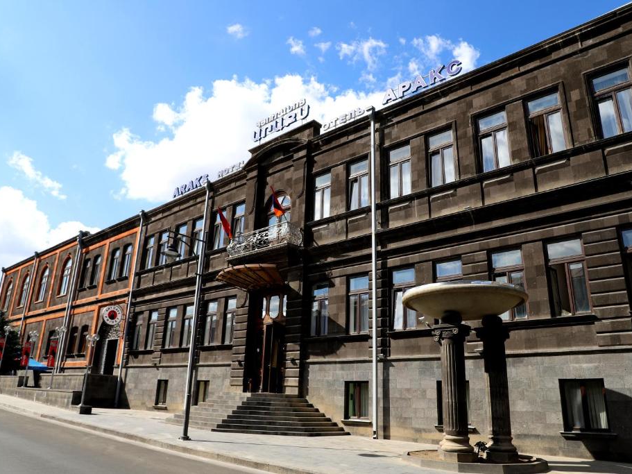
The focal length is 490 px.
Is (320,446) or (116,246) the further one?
(116,246)

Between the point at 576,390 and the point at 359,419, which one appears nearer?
the point at 576,390

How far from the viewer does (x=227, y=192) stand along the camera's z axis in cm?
2687

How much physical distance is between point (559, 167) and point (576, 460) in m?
8.13

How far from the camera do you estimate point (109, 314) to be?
2819cm

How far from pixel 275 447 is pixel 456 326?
604 centimetres

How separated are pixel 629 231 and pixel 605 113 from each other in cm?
377

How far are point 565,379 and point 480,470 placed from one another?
4.88 metres

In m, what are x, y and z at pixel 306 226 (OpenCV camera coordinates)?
(-0.40, -0.46, 21.64)

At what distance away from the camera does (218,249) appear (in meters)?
25.9

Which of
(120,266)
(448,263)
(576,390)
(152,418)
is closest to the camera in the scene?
(576,390)

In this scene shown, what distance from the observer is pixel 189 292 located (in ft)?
88.3

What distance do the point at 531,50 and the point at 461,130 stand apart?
3.35 m

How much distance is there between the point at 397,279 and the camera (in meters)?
18.1

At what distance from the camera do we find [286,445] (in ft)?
45.6

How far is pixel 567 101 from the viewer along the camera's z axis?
50.2 feet

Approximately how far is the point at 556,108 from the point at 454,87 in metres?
3.92

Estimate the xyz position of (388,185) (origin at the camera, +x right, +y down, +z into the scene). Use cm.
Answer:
(289, -204, 1947)

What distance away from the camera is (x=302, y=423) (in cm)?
1740

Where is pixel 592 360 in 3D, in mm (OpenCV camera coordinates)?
(7295, 3262, 12967)

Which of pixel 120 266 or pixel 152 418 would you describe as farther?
pixel 120 266

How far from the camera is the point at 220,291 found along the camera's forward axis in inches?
991

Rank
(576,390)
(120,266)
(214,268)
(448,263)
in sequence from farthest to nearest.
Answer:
(120,266) > (214,268) > (448,263) > (576,390)
